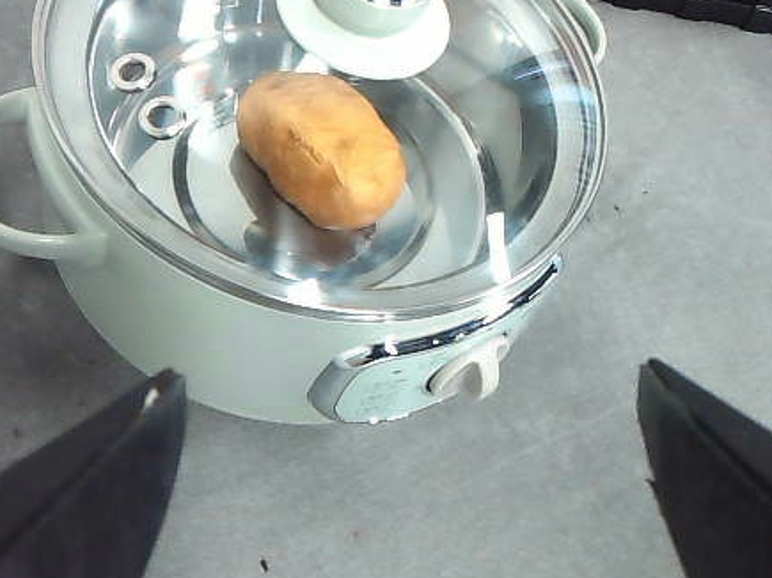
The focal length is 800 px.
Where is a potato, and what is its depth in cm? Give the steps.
Pixel: (313, 132)
Edge pixels: (257, 81), (385, 209)
Span in pixels = sqrt((385 - 257)^2 + (209 - 81)^2) = 181 px
True span ≈ 8.9 cm
Depth = focal length * true span / span in pixels = 800 * 8.9 / 181 = 39.3 cm
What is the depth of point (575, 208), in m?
0.34
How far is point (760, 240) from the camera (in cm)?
55.6
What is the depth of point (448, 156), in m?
0.46
